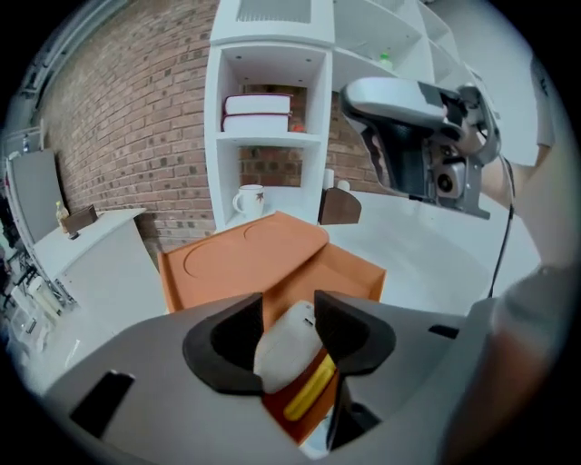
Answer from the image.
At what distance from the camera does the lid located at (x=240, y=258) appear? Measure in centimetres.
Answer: 18
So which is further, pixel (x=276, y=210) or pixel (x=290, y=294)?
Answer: pixel (x=276, y=210)
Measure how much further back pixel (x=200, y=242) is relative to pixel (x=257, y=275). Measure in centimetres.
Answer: 4
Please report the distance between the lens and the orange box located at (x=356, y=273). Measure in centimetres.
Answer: 21
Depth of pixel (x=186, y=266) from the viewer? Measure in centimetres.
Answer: 15
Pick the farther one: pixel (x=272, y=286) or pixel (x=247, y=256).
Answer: pixel (x=247, y=256)
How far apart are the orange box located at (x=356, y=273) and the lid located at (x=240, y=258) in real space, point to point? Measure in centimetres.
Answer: 19
